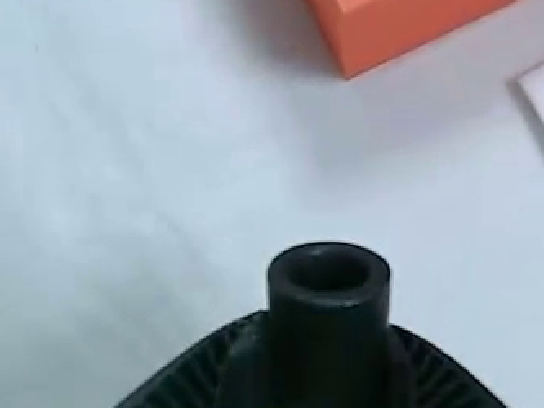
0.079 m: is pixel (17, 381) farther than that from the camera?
Yep

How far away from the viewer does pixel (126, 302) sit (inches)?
7.7 in

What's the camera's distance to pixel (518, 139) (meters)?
0.188 m

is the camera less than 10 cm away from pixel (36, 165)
Nope

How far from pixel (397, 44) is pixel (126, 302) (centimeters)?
9.6 cm

